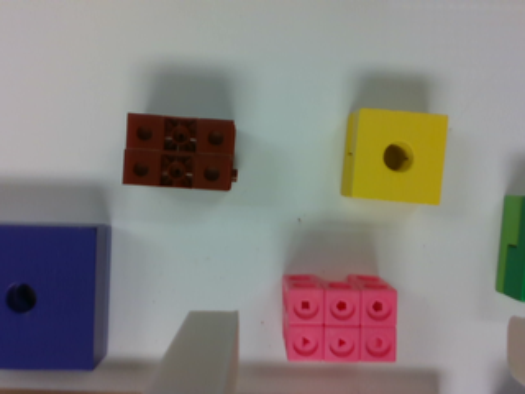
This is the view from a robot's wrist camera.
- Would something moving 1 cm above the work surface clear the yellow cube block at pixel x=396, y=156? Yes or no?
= No
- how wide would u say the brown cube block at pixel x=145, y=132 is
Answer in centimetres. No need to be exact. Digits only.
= 2
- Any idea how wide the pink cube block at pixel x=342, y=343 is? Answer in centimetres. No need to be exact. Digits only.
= 2
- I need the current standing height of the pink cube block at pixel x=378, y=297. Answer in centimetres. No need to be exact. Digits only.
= 4
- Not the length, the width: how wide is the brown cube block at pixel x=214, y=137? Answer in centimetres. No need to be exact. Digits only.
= 2
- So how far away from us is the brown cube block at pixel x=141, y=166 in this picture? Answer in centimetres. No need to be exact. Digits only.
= 27
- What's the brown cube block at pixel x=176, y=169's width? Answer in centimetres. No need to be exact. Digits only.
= 2
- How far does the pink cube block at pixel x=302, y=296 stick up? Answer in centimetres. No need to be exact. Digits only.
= 4
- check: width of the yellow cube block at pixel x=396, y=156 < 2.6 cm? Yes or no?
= No
